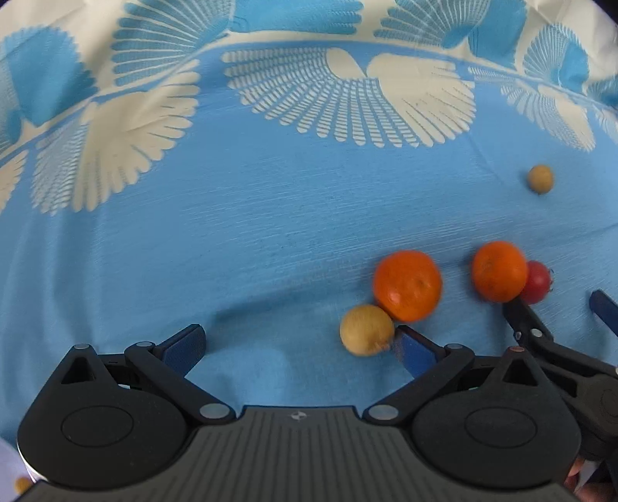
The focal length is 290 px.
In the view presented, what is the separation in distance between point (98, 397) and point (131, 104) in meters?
0.285

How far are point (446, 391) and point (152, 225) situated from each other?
0.196 m

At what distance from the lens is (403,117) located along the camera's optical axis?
22.1cm

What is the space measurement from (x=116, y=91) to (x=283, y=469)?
35.6 cm

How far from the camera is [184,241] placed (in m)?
0.177

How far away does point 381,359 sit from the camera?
0.143m

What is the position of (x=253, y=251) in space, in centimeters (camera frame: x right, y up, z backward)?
(-2.9, 0.4, -17.2)

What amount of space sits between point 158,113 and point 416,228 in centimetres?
24.6

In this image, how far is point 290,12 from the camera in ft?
0.654

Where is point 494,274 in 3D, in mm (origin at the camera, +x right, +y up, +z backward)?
(115, -10, -143)

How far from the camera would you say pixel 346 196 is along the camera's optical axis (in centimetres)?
18.7

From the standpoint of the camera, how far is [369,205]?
18.3 centimetres

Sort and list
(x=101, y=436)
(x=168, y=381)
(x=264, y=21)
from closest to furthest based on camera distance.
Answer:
1. (x=101, y=436)
2. (x=168, y=381)
3. (x=264, y=21)

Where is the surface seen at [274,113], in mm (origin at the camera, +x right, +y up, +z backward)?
(-23, 124, -225)

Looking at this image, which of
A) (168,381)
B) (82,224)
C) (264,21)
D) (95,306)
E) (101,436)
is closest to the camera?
(101,436)

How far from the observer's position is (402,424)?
0.186 ft

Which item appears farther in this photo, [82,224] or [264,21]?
[264,21]

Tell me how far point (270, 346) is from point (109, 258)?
133 mm

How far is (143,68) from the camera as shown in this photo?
225 millimetres

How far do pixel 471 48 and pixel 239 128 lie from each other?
31.5 centimetres

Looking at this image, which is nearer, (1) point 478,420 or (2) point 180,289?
(1) point 478,420

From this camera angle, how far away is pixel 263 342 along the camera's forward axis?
149 millimetres

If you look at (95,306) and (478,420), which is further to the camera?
(95,306)
